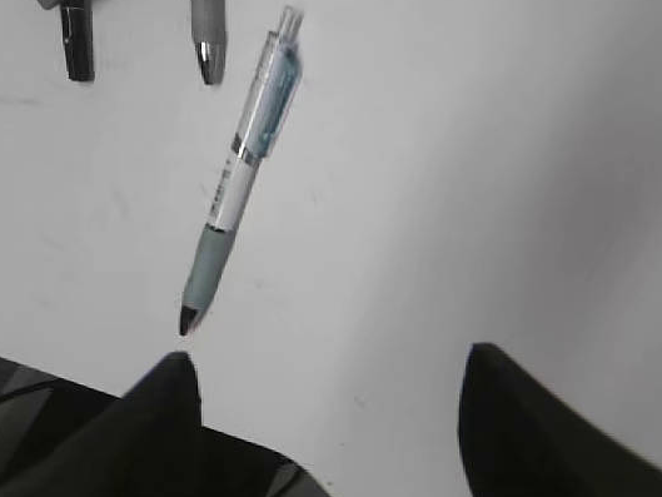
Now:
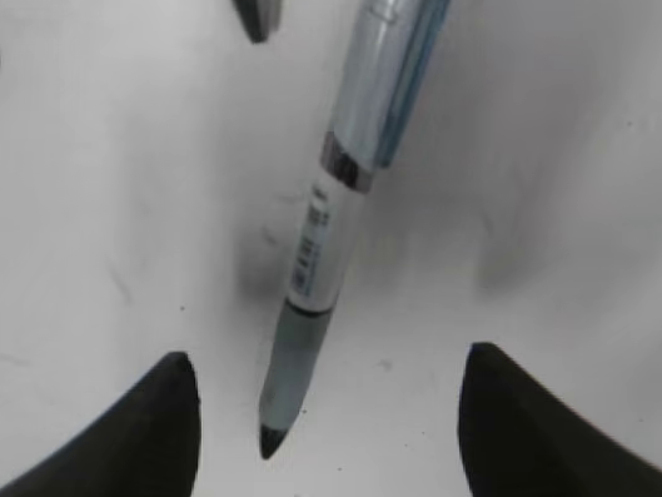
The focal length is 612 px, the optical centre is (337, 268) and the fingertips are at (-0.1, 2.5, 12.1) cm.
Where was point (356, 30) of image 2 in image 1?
[250, 86]
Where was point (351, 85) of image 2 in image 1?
[247, 112]
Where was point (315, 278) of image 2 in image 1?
[221, 207]
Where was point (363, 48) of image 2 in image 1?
[253, 95]
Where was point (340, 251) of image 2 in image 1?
[236, 196]
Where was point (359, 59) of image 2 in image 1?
[251, 100]
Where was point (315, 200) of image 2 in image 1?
[226, 165]
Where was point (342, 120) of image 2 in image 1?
[242, 129]
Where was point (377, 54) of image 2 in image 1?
[259, 98]
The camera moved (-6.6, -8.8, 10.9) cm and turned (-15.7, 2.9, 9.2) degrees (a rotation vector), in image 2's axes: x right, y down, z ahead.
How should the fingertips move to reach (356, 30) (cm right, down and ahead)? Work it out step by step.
Match in image 1: (250, 86)
Lens distortion: small
Without the rotation = (250, 86) rotated by (15.7, -2.9, -9.2) degrees = (158, -98)
Disparity in x = 158 - 356 = -198 px
Pixels from centre = 158 - 337 = -179 px
Depth = (focal length * move right - pixels from centre * move ahead) / disparity = (612 * (-6.6) - (-179) * 10.9) / (-198) = (-4039.2 - (-1951.1)) / (-198) = -2088.1 / (-198) = 10.5 cm
Right of the camera = (x - centre x) * depth / focal length = (356 - 337) * 10.5 / 612 = 0.3 cm
Down from the camera = (y - centre y) * depth / focal length = (30 - 268) * 10.5 / 612 = -4.1 cm
Offset = (right, down, depth) - fingertips = (0.3, -4.1, 10.5) - (-0.1, 2.5, 12.1) = (0.4, -6.6, -1.6) cm
Between the fingers? no
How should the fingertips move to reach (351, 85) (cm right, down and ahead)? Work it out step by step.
Match in image 1: (247, 112)
Lens distortion: small
Without the rotation = (247, 112) rotated by (15.7, -2.9, -9.2) degrees = (161, -65)
Disparity in x = 161 - 351 = -190 px
Pixels from centre = 161 - 337 = -176 px
Depth = (focal length * move right - pixels from centre * move ahead) / disparity = (612 * (-6.6) - (-176) * 10.9) / (-190) = (-4039.2 - (-1918.4)) / (-190) = -2120.8 / (-190) = 11.2 cm
Right of the camera = (x - centre x) * depth / focal length = (351 - 337) * 11.2 / 612 = 0.3 cm
Down from the camera = (y - centre y) * depth / focal length = (85 - 268) * 11.2 / 612 = -3.3 cm
Offset = (right, down, depth) - fingertips = (0.3, -3.3, 11.2) - (-0.1, 2.5, 12.1) = (0.4, -5.8, -0.9) cm
Between the fingers? no
